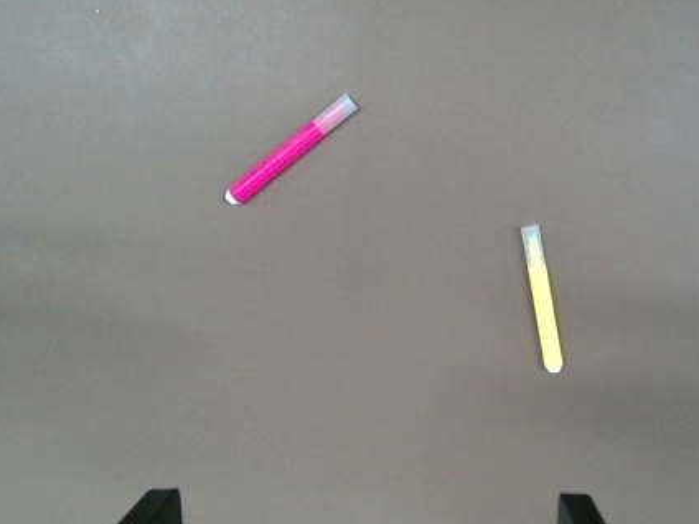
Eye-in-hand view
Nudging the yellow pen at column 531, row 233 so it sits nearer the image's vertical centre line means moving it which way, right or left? left
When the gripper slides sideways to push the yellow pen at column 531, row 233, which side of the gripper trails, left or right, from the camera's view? left
